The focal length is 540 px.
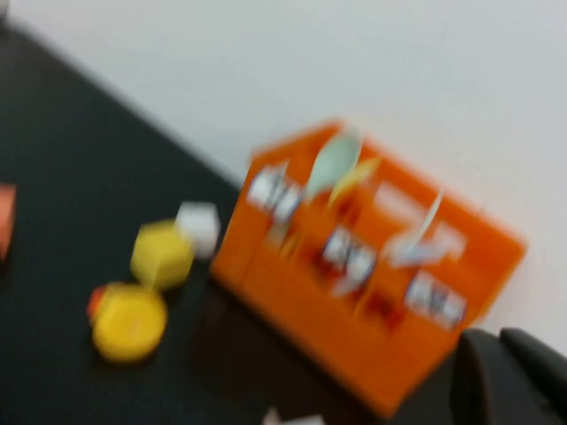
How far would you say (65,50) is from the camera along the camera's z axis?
65.8 cm

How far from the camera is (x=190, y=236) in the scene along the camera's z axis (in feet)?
1.491

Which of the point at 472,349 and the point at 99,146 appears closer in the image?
the point at 472,349

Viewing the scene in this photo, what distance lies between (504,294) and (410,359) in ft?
0.443

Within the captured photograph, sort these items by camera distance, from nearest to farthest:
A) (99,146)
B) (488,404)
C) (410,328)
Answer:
(488,404), (410,328), (99,146)

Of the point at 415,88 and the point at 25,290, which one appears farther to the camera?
the point at 415,88

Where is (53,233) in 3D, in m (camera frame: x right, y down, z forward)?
(-0.179, 0.007, 0.424)

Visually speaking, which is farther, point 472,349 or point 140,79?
point 140,79

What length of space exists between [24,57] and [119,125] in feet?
0.456

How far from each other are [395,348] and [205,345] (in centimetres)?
13.9

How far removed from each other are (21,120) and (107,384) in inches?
11.24

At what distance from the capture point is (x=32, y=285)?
0.383 m

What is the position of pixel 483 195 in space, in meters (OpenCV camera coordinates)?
(0.164, -0.024, 0.442)

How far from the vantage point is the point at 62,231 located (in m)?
0.428

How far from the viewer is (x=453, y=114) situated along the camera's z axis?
0.437 m

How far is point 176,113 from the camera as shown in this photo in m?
0.620

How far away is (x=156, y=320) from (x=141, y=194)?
151mm

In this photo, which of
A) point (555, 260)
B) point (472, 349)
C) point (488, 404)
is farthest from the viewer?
point (555, 260)

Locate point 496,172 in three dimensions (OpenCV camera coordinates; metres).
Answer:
(0.170, -0.041, 0.428)

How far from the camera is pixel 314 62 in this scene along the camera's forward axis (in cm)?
49.7

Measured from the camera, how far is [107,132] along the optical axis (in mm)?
541

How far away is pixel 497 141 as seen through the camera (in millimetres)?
420

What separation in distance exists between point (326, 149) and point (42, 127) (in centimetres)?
27.7
